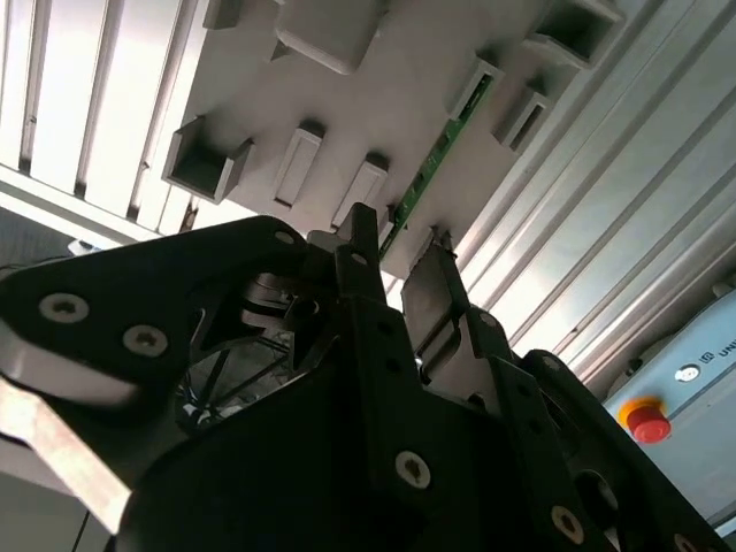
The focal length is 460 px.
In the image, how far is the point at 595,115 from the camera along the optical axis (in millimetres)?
289

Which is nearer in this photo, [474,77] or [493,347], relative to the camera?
[493,347]

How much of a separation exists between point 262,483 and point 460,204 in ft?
0.92

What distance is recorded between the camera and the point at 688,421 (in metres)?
0.38

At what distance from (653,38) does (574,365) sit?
0.26 m

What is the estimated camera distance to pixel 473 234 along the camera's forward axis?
339 millimetres

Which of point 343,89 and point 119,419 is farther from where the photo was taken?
point 343,89

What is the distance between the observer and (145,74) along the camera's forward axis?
29.0 cm

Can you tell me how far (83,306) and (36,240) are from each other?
156.1 cm

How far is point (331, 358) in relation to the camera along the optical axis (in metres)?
0.09

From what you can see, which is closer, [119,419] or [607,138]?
[119,419]

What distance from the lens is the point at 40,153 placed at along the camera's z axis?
322 millimetres

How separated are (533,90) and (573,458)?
0.728 ft

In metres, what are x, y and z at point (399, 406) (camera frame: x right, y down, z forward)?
(0.006, 0.022, 0.076)

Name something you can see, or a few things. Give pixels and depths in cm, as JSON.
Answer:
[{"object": "ram", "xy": [443, 151], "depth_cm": 28.2}]

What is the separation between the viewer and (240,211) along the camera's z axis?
33.7 centimetres

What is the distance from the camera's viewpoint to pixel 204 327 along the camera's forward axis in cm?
9.6

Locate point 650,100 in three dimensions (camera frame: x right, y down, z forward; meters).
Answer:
(0.178, -0.108, 0.283)
